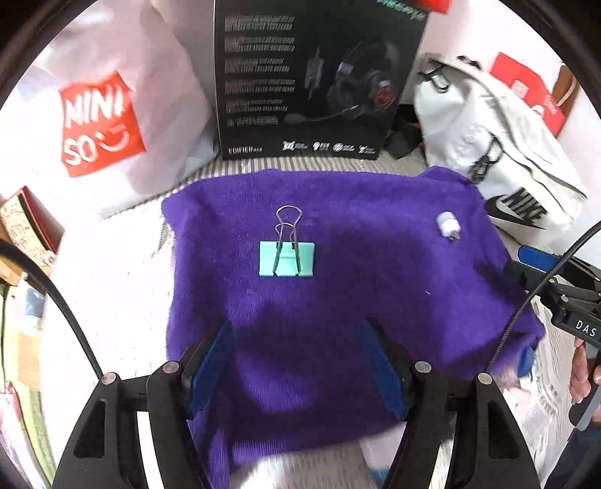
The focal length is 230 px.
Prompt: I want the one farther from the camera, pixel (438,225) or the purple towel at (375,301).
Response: Pixel (438,225) is farther.

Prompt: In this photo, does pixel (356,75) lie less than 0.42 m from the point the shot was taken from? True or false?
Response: True

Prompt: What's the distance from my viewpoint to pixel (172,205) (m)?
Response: About 0.171 m.

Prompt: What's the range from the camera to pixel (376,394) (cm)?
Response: I'd say 13.8 cm.

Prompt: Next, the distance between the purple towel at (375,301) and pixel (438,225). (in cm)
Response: About 12.9 cm apart.

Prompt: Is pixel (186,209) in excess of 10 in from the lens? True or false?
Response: False

